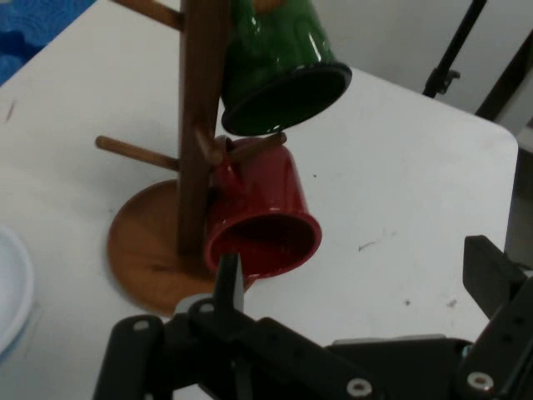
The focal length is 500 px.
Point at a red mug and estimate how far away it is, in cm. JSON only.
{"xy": [269, 229], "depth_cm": 47.3}
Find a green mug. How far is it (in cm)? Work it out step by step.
Position in the image: (284, 75)
Edges: (225, 67), (348, 67)
Apparent span = 348 - 225 = 123 px
Physical span ≈ 7.4 cm
Depth = focal length × physical span / apparent span = 500 × 7.4 / 123 = 30.1 cm
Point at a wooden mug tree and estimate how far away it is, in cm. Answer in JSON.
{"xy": [156, 232], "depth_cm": 48.2}
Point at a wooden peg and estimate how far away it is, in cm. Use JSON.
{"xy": [165, 18], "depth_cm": 26.2}
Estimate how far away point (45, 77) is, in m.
0.59
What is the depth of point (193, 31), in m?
0.26
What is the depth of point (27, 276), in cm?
41.0
